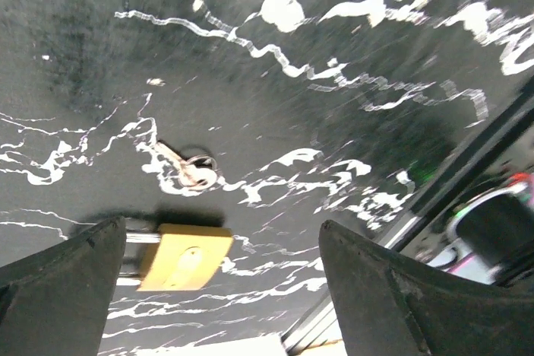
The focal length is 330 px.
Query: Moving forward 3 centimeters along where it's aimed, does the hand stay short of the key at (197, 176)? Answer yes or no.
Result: Yes
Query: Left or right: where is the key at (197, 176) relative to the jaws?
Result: Left
